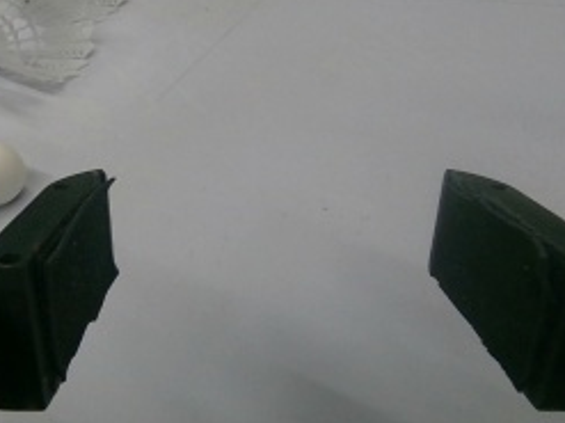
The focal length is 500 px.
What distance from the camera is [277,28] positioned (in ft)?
0.885

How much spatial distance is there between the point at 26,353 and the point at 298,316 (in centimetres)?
8.9

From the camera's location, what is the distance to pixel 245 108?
219mm

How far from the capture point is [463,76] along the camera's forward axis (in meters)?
0.226

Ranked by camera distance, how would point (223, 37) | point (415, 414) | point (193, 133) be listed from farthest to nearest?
point (223, 37), point (193, 133), point (415, 414)

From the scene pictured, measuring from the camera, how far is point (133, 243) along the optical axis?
16.7cm

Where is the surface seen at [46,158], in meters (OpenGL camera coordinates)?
(-0.101, 0.023, -0.203)

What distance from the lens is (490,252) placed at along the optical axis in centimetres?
8.5

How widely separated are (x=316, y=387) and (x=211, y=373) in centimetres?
2.8

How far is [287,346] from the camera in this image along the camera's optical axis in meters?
0.139

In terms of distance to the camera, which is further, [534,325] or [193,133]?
[193,133]

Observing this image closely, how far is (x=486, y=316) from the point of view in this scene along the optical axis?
0.286ft

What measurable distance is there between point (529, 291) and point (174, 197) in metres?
0.131

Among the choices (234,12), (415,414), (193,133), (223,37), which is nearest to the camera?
(415,414)

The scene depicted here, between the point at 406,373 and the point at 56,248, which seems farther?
the point at 406,373

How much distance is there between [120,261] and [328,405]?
80 millimetres

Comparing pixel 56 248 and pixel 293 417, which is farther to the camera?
pixel 293 417

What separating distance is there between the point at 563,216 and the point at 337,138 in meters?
0.081

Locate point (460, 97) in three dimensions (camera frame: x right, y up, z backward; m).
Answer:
(0.074, 0.048, -0.216)

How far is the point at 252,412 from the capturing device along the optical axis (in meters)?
0.127

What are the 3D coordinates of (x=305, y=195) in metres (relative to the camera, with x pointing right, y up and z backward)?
(0.008, 0.006, -0.179)

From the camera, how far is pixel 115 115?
22.2 centimetres
